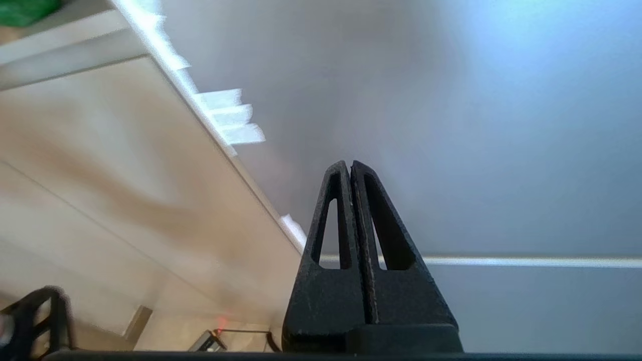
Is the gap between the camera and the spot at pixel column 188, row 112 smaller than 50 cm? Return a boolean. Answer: true
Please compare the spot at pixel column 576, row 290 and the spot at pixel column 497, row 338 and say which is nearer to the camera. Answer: the spot at pixel column 576, row 290
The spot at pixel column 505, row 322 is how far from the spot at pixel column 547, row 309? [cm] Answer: 6.8 cm
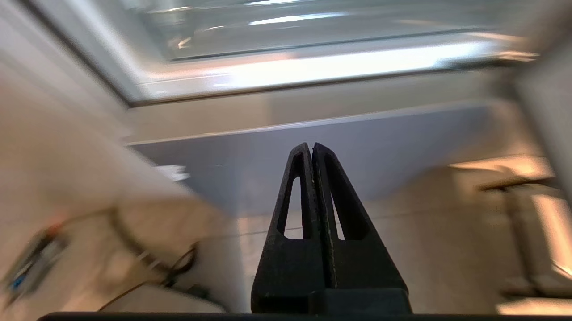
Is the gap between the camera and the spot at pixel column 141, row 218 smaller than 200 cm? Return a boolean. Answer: true
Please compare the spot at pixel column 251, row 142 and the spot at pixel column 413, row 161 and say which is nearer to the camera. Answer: the spot at pixel column 251, row 142
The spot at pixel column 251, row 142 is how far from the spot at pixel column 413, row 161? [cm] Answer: 44.0 cm
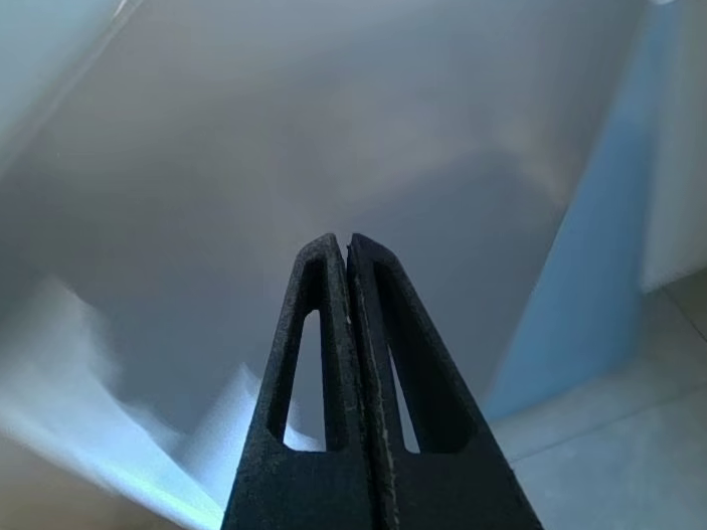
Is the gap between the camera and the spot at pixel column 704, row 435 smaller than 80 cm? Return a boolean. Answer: false
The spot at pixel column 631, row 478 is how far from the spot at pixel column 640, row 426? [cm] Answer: 9.8 cm
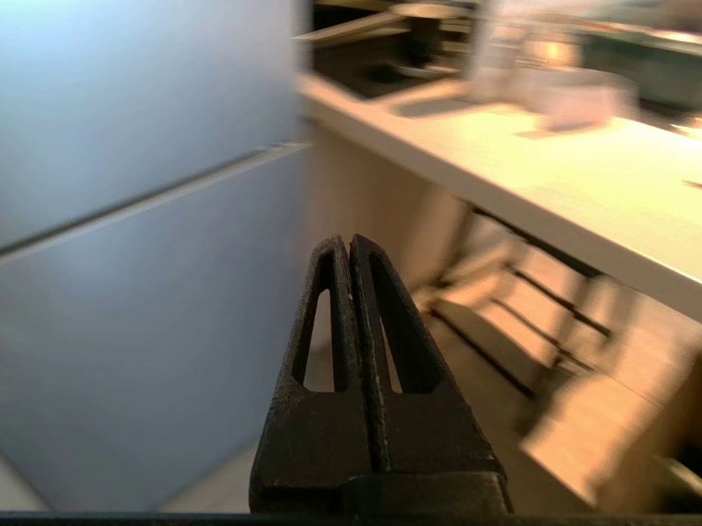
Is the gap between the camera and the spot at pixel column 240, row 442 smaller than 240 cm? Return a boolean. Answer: true
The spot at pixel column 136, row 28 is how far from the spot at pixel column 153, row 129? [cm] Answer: 12.4 cm
